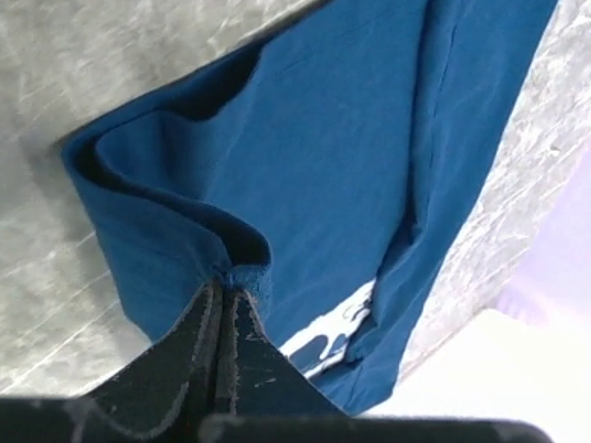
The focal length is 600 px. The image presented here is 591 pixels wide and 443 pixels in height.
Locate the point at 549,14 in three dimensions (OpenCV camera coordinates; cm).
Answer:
(13.4, -11.0, 32.5)

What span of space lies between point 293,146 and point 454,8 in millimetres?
87

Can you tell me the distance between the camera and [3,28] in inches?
5.33

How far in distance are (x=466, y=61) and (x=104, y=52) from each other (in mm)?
193

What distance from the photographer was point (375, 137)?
29.5cm

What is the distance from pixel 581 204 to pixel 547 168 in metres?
0.144

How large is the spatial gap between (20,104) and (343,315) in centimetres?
34.0

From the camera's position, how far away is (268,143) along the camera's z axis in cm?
23.7

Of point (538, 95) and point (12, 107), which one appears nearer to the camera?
point (12, 107)

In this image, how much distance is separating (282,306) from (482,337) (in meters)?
0.591

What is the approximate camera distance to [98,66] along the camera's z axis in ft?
0.527

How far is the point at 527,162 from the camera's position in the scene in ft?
1.704

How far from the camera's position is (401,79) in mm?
274

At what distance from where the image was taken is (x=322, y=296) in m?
0.395

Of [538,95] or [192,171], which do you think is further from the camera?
[538,95]

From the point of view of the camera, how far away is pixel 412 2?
0.238 metres

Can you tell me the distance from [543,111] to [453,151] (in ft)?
0.433

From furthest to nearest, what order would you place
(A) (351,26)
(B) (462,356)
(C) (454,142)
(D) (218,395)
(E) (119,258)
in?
(B) (462,356) > (C) (454,142) > (A) (351,26) > (E) (119,258) > (D) (218,395)

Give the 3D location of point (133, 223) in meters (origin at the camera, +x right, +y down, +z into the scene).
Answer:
(-0.050, 0.000, 0.180)

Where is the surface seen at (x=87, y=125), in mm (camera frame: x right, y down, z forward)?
(-61, -28, 171)

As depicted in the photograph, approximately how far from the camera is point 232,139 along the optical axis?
21.1cm

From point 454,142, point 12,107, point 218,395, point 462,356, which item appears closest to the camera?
point 218,395

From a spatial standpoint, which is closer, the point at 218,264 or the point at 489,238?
the point at 218,264
